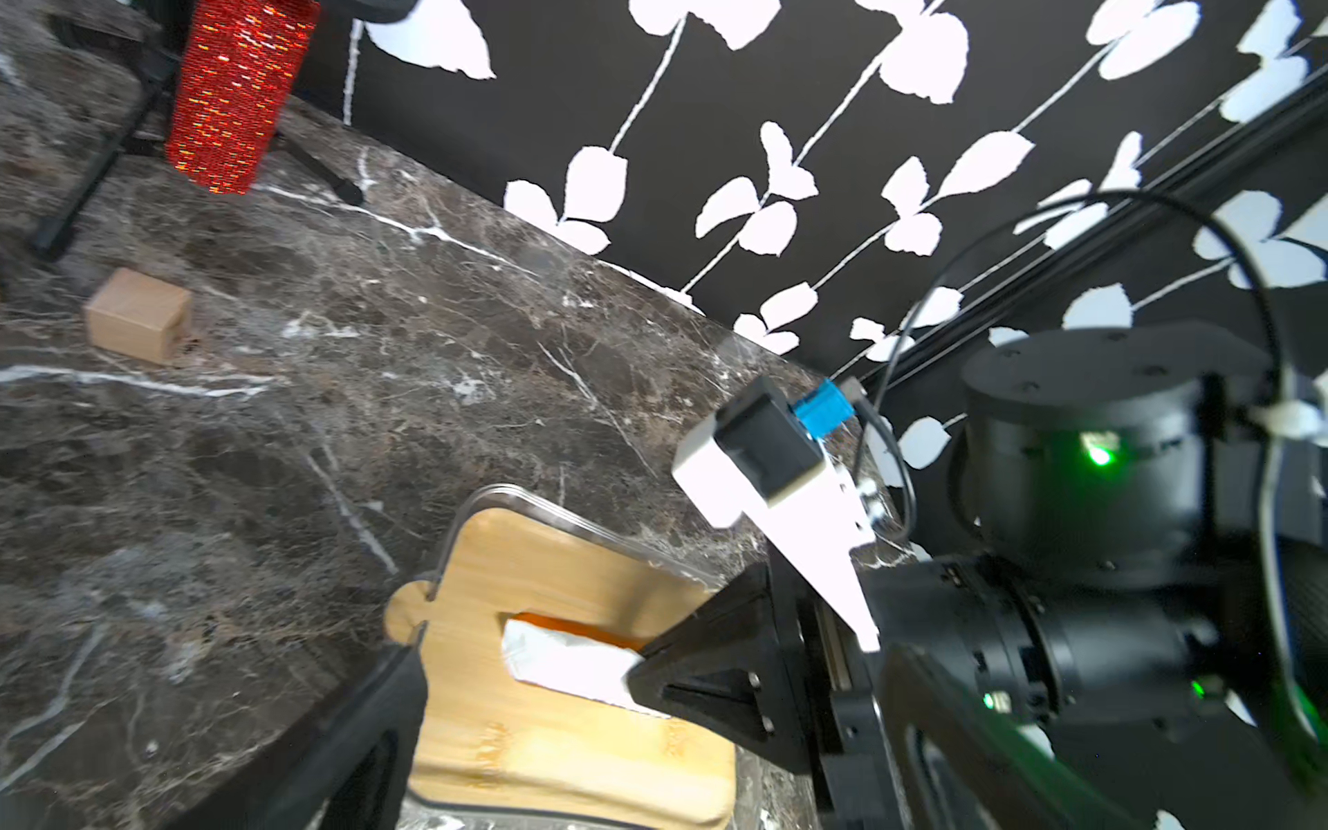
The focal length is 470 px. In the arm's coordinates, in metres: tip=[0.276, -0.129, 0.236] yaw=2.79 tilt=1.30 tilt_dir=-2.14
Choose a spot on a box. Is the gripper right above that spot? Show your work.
Box: at (135, 315)
Going straight down, the gripper lands at: (433, 759)
Offset right in the picture ≈ -0.183 m
Offset up in the picture ≈ 0.163 m
Picture right, in the arm's axes = (cos(yaw), sin(yaw)) = (cos(2.79), sin(2.79)) = (-0.939, 0.344)
Picture up, in the arm's axes = (-sin(yaw), cos(yaw)) = (-0.344, -0.939)
Move = offset right × picture right + offset up × picture up = -0.183 × (-0.939, 0.344) + 0.163 × (-0.344, -0.939) = (0.116, -0.216) m
Goal = tip + move = (0.276, -0.129) + (0.116, -0.216) = (0.392, -0.345) m
Distance to move = √(0.116² + (-0.216)²) = 0.245 m
Lined up (within 0.02 m)? 0.245 ≥ 0.02, so no
